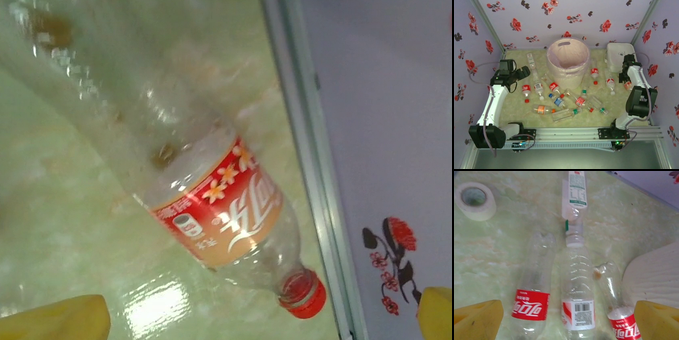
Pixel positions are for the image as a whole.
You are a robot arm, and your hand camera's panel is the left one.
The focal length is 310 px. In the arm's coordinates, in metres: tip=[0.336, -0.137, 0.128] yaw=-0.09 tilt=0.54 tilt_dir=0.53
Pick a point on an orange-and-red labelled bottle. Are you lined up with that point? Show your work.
Orange-and-red labelled bottle: pixel (215, 199)
Going straight down, the gripper lands at: (203, 245)
Gap right in the image ≈ 0.005 m
Gap up in the image ≈ 0.023 m
Image right, in the arm's axes = (cos(yaw), sin(yaw)) = (cos(-0.09), sin(-0.09)) = (0.996, -0.090)
Image up, in the arm's axes = (-sin(yaw), cos(yaw)) = (0.090, 0.996)
Move = gap right × image right + gap up × image up = 0.005 × (0.996, -0.090) + 0.023 × (0.090, 0.996) = (0.007, 0.022) m
Goal = tip + move = (0.336, -0.137) + (0.007, 0.022) = (0.343, -0.115) m
Distance to move = √(0.007² + 0.022²) = 0.023 m
Lined up (within 0.02 m)? 0.023 ≥ 0.02, so no
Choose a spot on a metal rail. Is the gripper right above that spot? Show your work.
Metal rail: pixel (311, 166)
Going straight down, the gripper lands at: (203, 245)
Gap right in the image ≈ 0.119 m
Gap up in the image ≈ 0.026 m
Image right, in the arm's axes = (cos(yaw), sin(yaw)) = (cos(-0.09), sin(-0.09)) = (0.996, -0.090)
Image up, in the arm's axes = (-sin(yaw), cos(yaw)) = (0.090, 0.996)
Move = gap right × image right + gap up × image up = 0.119 × (0.996, -0.090) + 0.026 × (0.090, 0.996) = (0.121, 0.015) m
Goal = tip + move = (0.336, -0.137) + (0.121, 0.015) = (0.457, -0.122) m
Distance to move = √(0.121² + 0.015²) = 0.122 m
Lined up (within 0.02 m)? 0.122 ≥ 0.02, so no
